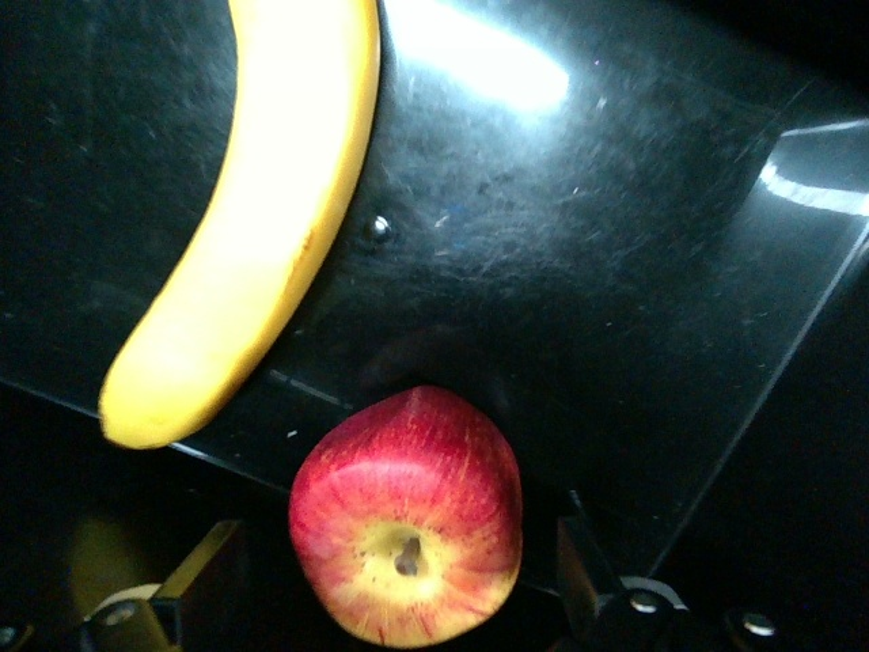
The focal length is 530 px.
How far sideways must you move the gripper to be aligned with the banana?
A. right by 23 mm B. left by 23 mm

B.

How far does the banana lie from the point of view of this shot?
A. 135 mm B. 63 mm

A.

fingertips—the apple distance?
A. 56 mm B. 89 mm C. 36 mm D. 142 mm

C.

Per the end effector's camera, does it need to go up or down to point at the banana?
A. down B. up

B.

